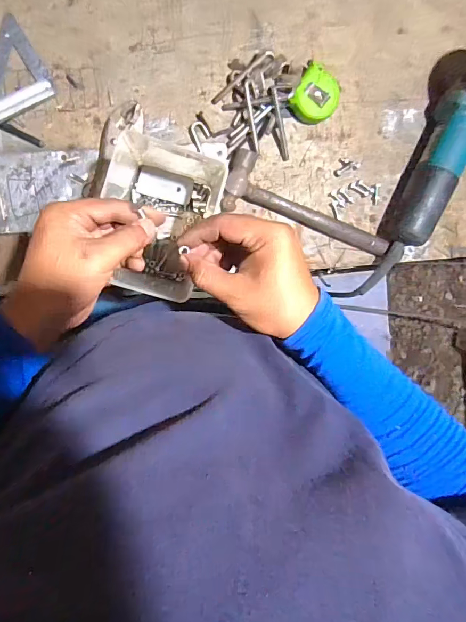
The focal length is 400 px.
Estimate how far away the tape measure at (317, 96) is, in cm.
55.5
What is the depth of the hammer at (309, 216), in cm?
58.0
